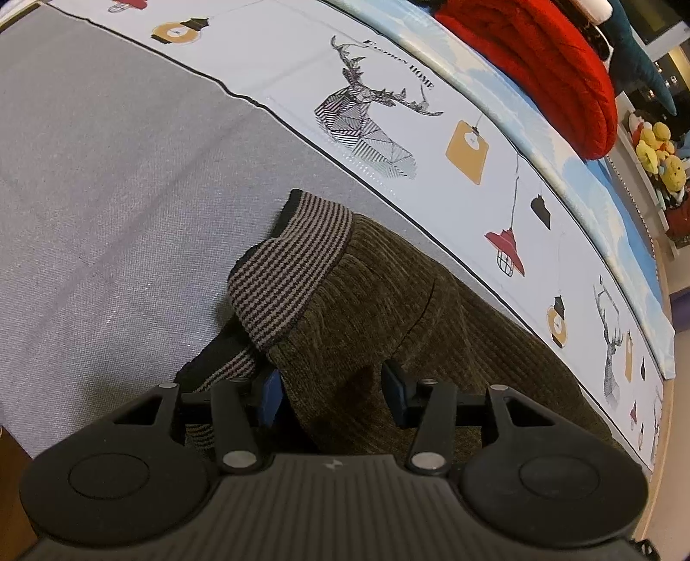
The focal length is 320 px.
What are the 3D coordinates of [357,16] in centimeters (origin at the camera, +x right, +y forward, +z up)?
(3.5, 40.3, 46.3)

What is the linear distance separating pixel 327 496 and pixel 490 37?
866 millimetres

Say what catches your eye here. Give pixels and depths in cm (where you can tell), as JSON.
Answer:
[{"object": "striped brown-and-black waistband", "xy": [293, 263]}, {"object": "grey cloth", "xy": [108, 181], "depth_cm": 19.2}]

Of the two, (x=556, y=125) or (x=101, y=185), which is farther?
(x=556, y=125)

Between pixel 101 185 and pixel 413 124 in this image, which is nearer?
pixel 101 185

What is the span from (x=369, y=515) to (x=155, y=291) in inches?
7.68

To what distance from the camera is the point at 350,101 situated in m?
0.319

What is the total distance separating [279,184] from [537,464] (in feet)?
0.825

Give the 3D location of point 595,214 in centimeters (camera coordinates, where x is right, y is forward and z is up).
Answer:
(61.3, 56.1, 17.3)

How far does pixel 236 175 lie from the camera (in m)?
0.238

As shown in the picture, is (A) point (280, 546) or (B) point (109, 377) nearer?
(A) point (280, 546)

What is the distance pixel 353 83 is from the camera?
0.333 m

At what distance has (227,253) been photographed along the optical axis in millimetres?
217

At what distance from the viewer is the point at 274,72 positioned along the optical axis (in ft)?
0.949

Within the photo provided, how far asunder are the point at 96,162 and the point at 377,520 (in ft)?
0.933

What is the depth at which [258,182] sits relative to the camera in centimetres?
24.4

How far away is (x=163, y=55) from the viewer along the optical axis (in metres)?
0.238

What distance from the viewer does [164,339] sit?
184mm
